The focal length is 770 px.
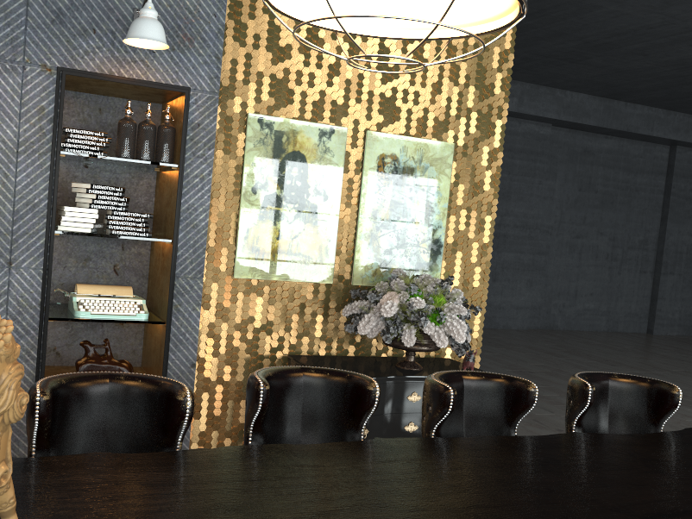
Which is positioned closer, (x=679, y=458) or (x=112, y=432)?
(x=112, y=432)

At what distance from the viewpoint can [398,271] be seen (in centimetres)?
525

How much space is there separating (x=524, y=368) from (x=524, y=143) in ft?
17.6

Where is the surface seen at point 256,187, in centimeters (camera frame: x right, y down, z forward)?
(-58, -47, 498)

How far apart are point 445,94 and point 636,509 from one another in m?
3.85

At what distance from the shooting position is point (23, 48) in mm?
4116

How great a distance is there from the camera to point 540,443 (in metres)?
2.82

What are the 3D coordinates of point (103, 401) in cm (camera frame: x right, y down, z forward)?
(-77, 45, 241)

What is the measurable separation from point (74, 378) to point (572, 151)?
13.6m

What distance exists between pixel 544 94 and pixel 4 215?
11.0 meters

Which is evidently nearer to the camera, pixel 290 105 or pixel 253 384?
pixel 253 384

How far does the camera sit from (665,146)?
618 inches

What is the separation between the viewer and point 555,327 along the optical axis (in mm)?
14905

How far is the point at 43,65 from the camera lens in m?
4.15

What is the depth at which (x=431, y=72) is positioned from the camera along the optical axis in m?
5.50

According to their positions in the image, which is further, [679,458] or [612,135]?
[612,135]

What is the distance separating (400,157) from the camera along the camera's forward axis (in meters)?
5.42

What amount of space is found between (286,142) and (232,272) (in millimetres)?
930

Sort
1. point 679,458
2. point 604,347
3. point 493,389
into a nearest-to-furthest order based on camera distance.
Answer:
point 679,458
point 493,389
point 604,347

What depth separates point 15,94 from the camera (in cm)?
411

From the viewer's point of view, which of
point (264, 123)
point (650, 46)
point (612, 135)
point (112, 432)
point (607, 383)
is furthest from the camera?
point (612, 135)

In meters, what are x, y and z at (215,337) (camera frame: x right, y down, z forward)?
(-0.86, 0.51, 4.98)

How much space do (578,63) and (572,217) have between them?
4.00m
